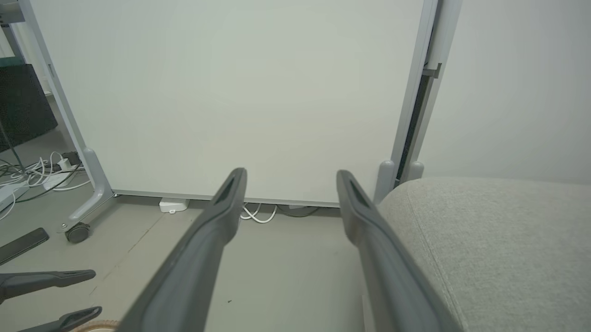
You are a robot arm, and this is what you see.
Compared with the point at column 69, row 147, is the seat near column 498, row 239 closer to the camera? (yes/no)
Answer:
Yes
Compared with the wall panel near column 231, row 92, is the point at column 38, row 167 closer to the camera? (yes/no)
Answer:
No
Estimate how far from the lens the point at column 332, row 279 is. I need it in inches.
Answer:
The camera is 23 in from the point at column 332, row 279.
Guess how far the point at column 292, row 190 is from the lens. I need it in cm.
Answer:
The camera is 73 cm from the point at column 292, row 190.
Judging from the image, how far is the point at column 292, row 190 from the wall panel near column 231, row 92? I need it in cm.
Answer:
approx 35 cm
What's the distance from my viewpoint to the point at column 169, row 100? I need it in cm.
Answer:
The depth is 62 cm.
